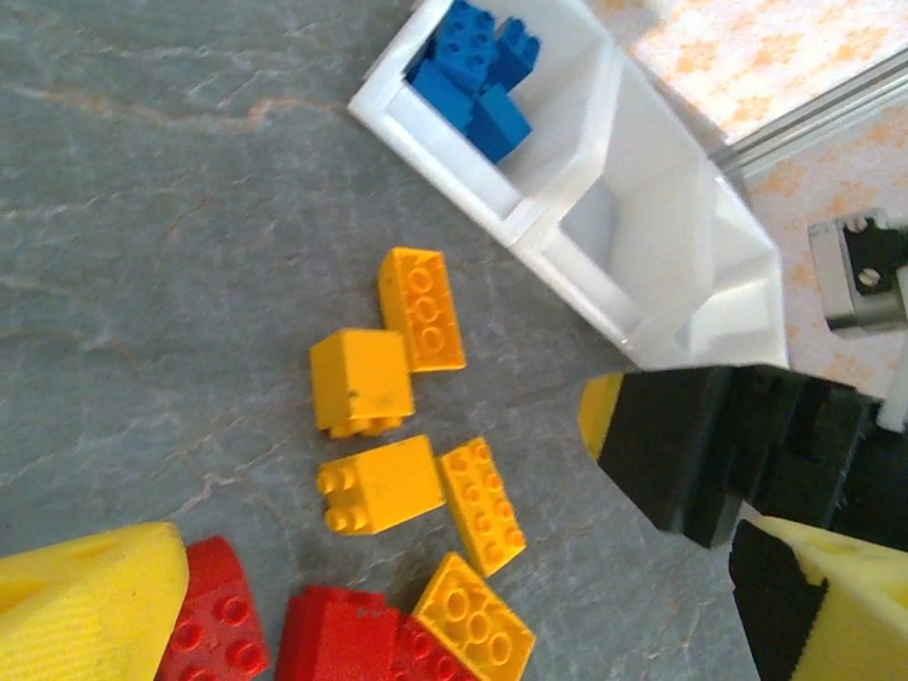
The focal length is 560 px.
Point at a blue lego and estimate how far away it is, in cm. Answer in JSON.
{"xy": [500, 126], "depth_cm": 35.1}
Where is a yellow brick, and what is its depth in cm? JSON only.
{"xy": [480, 507], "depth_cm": 28.5}
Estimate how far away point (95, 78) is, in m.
0.233
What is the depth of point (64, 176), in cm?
21.4
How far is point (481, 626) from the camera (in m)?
0.252
